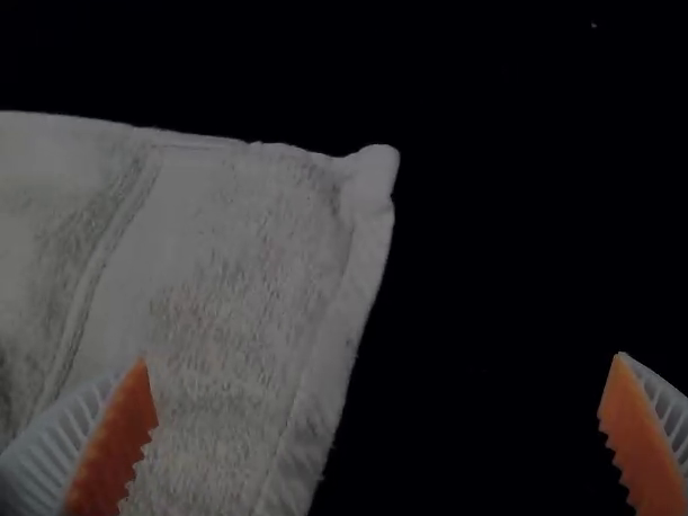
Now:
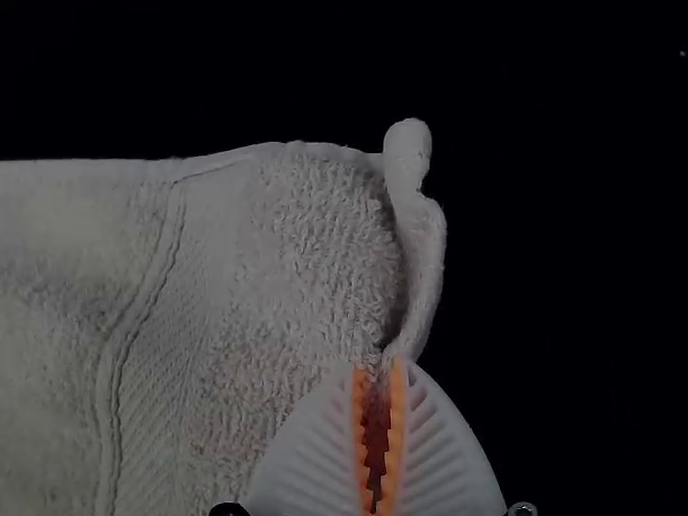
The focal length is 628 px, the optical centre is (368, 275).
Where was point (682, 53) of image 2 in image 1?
[593, 25]
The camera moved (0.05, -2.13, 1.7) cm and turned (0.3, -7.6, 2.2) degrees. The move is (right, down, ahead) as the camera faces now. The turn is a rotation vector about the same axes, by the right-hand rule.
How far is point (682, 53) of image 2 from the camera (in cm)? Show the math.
Match in image 1: (593, 25)
Lens distortion: too large to triangulate
Estimated depth: about 19.1 cm
